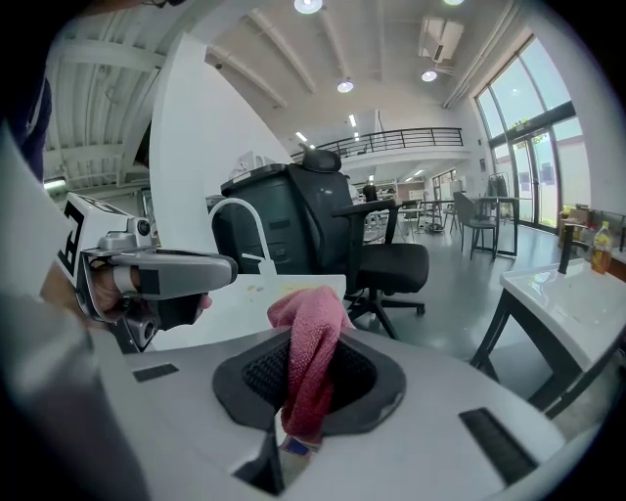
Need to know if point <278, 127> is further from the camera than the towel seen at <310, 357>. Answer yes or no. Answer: Yes
